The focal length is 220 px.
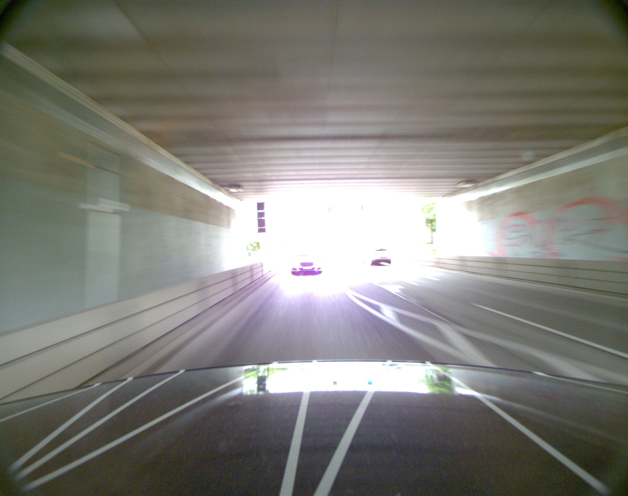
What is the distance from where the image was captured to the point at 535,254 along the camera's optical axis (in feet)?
31.4

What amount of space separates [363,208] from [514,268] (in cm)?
1593

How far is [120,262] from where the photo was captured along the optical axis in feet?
18.2

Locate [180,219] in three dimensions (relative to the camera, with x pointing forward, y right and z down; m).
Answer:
(8.20, -5.02, -1.16)

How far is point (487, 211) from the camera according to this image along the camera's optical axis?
12.0m

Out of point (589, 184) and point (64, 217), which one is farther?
point (589, 184)

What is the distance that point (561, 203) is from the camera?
28.0 feet

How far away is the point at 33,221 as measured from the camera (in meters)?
3.82

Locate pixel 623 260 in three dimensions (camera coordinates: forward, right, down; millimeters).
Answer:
(6869, 9597, 308)

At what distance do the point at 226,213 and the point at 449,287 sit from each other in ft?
38.5

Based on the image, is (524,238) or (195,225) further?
(524,238)

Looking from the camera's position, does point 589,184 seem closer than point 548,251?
Yes

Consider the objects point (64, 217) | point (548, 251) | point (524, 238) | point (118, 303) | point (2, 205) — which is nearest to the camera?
point (2, 205)

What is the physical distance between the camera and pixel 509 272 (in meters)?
8.17

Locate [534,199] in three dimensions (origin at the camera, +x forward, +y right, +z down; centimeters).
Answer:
(950, 944, -218)

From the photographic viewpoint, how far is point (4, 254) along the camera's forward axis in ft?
11.3

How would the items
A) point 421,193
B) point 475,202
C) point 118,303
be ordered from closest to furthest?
1. point 118,303
2. point 475,202
3. point 421,193

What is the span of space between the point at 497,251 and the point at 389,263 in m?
5.96

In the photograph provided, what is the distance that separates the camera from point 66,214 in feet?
14.3

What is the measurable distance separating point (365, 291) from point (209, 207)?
8215 millimetres

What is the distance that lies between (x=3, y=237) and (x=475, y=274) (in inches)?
537

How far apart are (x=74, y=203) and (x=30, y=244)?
114cm

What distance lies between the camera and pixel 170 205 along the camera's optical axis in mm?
7650
